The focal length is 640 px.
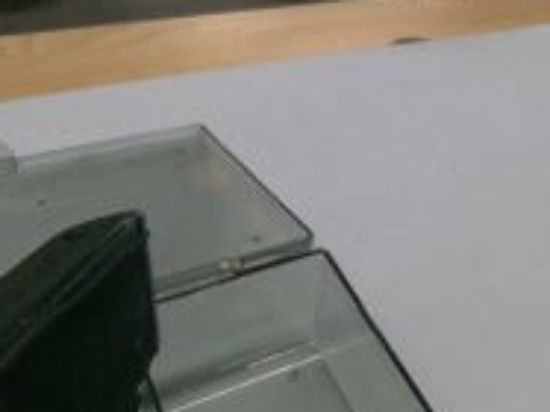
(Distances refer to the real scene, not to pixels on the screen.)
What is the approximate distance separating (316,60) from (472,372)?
214 mm

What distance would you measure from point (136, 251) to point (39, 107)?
0.259 m

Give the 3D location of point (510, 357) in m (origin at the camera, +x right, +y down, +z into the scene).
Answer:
(0.089, 0.058, 0.232)

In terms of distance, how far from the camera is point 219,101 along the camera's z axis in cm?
33.8

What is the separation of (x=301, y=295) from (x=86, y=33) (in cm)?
26.7

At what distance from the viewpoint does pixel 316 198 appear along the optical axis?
0.290 meters

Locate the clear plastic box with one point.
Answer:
[236,331]

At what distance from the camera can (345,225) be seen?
0.278 m

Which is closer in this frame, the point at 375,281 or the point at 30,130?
the point at 375,281

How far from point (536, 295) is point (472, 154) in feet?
0.305

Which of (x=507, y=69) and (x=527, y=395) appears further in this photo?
(x=507, y=69)

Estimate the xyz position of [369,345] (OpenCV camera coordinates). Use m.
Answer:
(0.028, 0.042, 0.189)

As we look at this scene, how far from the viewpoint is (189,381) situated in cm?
21.7

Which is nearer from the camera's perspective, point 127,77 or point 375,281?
point 375,281

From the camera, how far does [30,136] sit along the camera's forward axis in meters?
0.308

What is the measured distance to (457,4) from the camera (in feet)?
1.611

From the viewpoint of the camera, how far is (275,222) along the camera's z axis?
23.0cm

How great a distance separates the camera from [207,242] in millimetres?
255
